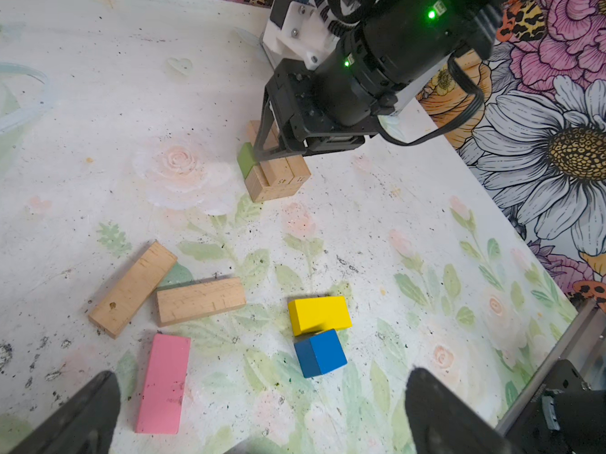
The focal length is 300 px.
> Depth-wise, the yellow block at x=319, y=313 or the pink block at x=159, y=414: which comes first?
The pink block
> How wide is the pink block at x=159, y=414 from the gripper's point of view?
~1.1 inches
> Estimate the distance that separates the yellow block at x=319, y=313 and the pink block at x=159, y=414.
~6.2 inches
